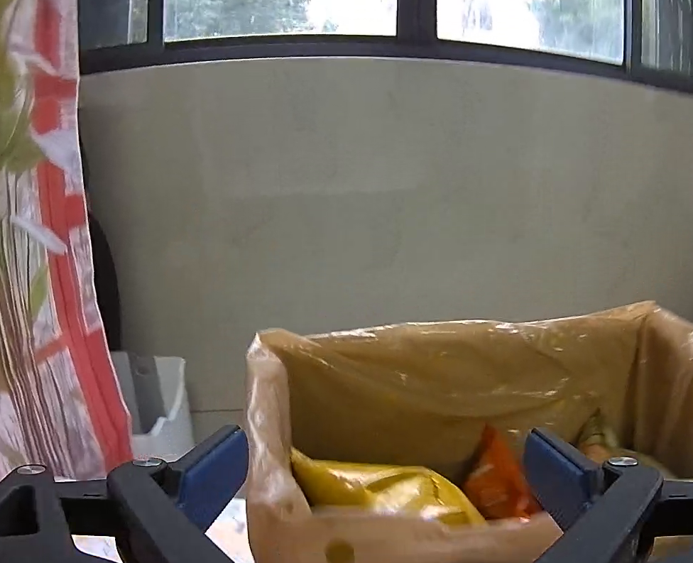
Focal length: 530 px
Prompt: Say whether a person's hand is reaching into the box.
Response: No, there is no hand reaching into the box.

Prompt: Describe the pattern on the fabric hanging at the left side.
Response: Leafy plant print with red bands

Prompt: How far does the camera sit from the crinkled yellow snack bag at (388, 486), in feet? Roughly is fine. Answer in a sentence.
Response: The depth of the crinkled yellow snack bag at (388, 486) is 1 ft.

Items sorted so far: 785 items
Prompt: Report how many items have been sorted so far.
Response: So far, 785 items have been sorted.

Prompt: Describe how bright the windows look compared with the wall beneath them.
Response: The windows look bright and washed out, while the wall beneath is duller.

